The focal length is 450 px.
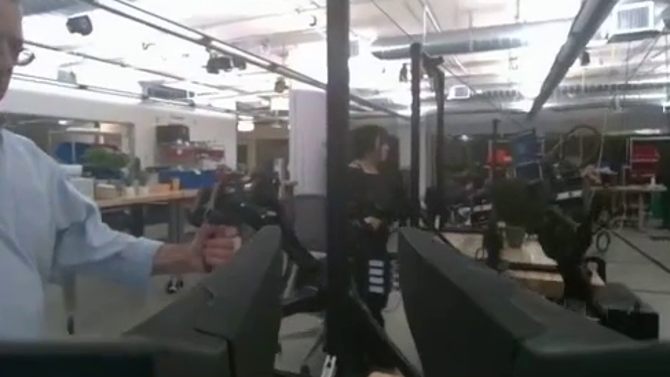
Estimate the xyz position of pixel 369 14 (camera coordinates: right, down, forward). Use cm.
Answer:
(33.0, -170.8, 446.0)

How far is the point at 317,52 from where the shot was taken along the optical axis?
16.481 ft

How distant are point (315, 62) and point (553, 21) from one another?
2449 millimetres

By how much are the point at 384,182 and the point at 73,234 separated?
185.3 cm

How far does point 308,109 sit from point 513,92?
2.233 m

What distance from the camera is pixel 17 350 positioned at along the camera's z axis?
34mm

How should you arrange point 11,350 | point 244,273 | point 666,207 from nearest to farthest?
1. point 11,350
2. point 244,273
3. point 666,207

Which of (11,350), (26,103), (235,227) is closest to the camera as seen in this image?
(11,350)

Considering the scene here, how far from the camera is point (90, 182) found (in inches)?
127.25

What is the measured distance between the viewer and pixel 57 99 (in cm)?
439.7

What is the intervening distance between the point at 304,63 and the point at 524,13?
7.345 feet

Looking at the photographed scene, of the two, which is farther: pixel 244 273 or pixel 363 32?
pixel 363 32

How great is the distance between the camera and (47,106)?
4.349 metres

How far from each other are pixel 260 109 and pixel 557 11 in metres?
3.142

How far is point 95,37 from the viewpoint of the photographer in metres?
4.503

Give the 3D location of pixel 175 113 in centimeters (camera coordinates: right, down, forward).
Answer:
(-177.2, -83.0, 488.5)

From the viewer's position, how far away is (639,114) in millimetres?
5164

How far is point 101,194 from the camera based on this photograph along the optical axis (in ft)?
10.901

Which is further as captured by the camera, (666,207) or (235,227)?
(666,207)

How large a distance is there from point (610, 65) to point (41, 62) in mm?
6001

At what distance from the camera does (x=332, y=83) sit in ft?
2.761

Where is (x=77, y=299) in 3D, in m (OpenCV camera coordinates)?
(-2.009, 0.866, 3.379)

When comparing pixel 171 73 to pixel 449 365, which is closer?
pixel 449 365
